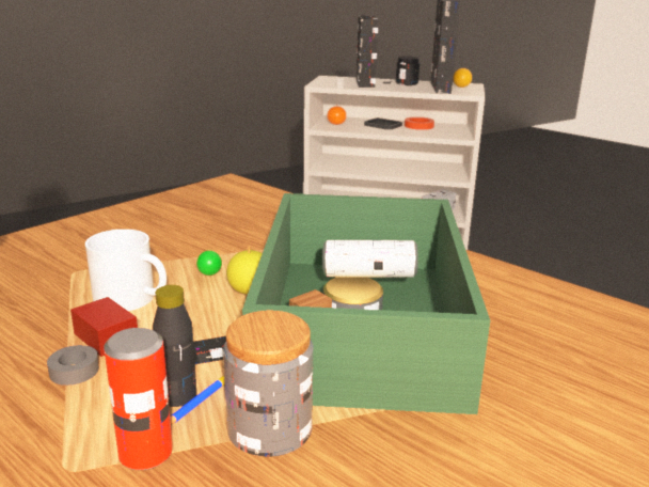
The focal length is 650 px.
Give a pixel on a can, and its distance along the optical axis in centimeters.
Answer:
[354,293], 90.8 centimeters

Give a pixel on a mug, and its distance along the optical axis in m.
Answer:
[123, 268], 0.901 m

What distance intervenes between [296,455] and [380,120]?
1969mm

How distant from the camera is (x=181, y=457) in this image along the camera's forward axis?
0.657m

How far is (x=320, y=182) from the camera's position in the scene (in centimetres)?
266.4

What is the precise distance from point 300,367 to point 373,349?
0.107m

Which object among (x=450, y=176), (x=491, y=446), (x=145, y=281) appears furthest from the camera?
(x=450, y=176)

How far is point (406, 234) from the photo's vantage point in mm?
1044

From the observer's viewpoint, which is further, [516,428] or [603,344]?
[603,344]

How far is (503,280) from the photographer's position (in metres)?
1.041

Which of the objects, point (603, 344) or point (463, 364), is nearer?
point (463, 364)

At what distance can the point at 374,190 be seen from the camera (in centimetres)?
265.8

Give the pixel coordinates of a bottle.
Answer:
[176, 344]

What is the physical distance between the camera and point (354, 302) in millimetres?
888

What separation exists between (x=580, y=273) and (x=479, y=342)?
2249 mm

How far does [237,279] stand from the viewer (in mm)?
946

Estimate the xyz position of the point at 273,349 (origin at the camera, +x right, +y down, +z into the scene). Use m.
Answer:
(-0.048, 0.099, 0.613)

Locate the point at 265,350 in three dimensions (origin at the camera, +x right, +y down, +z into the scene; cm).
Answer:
(-5.5, 10.0, 61.1)

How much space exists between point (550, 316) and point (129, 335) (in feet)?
1.970

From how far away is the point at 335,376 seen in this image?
0.719 metres
